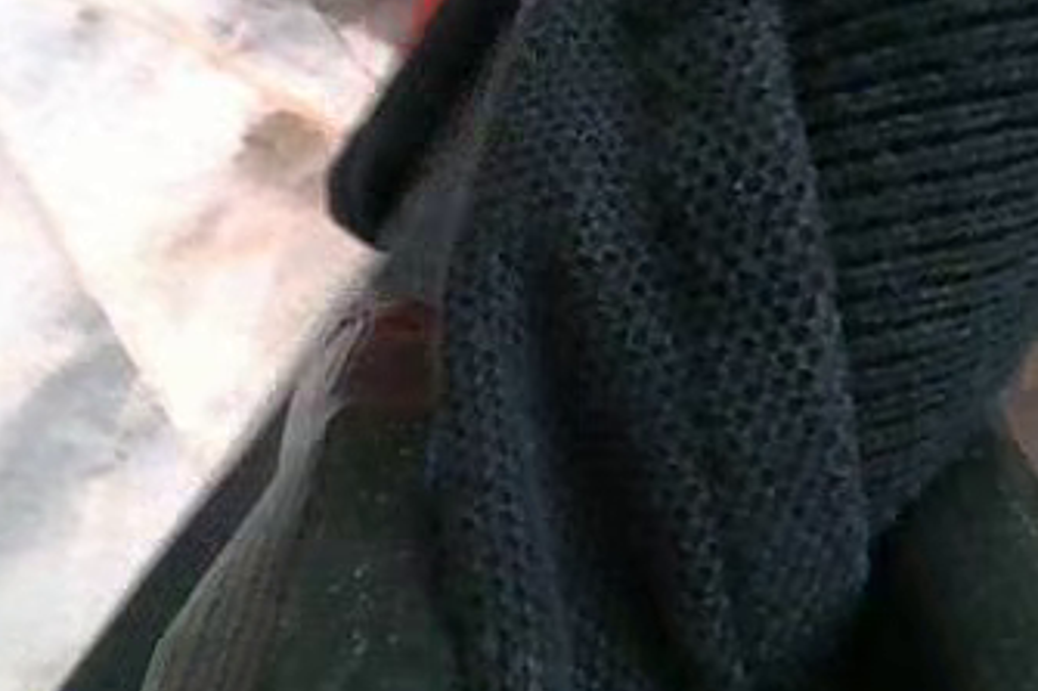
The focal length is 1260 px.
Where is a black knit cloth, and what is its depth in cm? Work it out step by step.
Location: (856, 35)
Edges: (481, 108), (989, 405)
Size in pixels = sqrt((989 - 481)^2 + (405 - 108)^2) = 588 px
Real size ≈ 3.0 cm
Distance = focal length * real size / size in pixels = 1260 * 3.0 / 588 = 6.4 cm
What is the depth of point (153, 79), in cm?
99.3
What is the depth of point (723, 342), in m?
0.058
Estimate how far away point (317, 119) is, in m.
1.041
